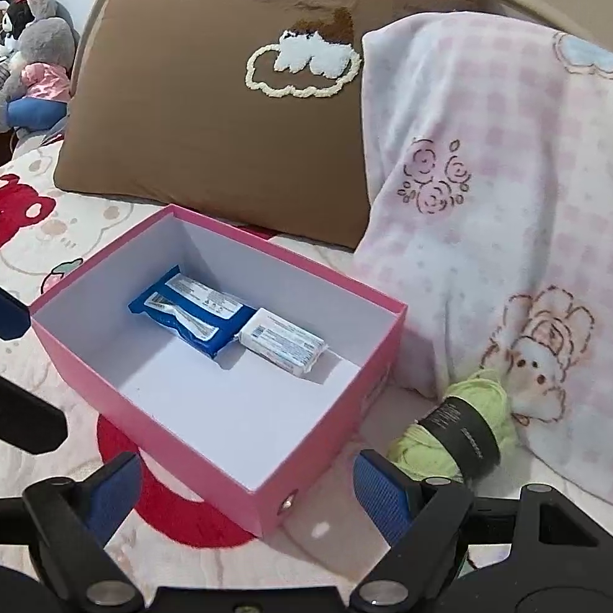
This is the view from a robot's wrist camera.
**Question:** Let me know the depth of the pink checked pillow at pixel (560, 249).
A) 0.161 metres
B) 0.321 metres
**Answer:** B

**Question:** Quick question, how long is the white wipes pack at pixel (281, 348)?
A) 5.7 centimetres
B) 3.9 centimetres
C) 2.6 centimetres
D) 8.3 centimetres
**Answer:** D

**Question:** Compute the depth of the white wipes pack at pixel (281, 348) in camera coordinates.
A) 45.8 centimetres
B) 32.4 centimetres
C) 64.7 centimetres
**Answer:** A

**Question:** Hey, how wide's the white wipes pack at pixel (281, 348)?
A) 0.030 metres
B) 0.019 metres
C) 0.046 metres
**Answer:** C

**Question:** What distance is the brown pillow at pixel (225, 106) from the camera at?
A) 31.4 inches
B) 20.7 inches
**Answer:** B

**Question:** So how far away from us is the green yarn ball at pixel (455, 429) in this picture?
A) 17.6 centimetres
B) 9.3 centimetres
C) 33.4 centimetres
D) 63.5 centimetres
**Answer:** C

